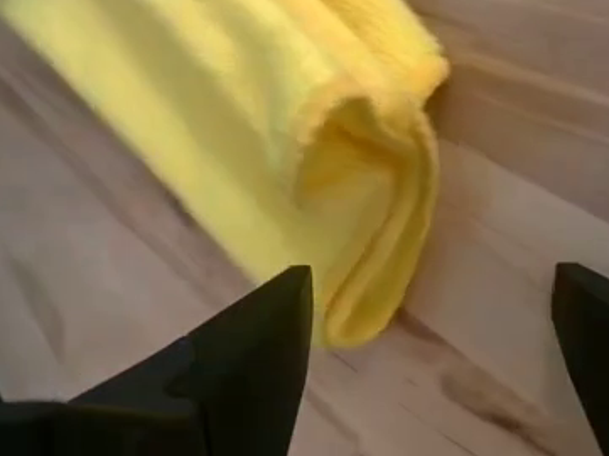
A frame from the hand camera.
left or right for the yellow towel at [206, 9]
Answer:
left
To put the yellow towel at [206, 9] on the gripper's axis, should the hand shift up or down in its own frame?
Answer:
up
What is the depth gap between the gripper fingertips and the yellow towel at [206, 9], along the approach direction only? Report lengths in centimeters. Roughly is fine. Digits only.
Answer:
4
